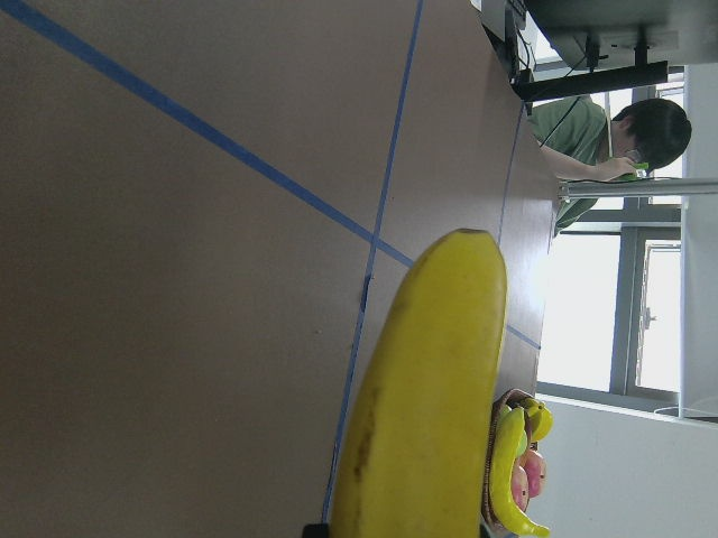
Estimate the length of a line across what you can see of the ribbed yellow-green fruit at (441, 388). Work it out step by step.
Actual size ≈ 3.9 cm
Endpoints: (364, 378), (492, 395)
Apparent size = √((492 − 364)² + (395 − 378)²) = 129 px
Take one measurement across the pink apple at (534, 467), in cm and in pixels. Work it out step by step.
Actual size ≈ 8.2 cm
Endpoints: (531, 450), (540, 494)
Apparent size = √((540 − 531)² + (494 − 450)²) = 45 px
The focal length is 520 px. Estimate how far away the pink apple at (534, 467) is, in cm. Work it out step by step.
Distance = focal length × actual size / apparent size = 520 × 8.2 / 45 = 94.8 cm
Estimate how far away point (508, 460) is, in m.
0.773
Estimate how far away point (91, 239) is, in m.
0.287
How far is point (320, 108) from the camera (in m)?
0.453
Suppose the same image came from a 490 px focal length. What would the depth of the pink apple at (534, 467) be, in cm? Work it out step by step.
Distance = focal length × actual size / apparent size = 490 × 8.2 / 45 = 89.3 cm
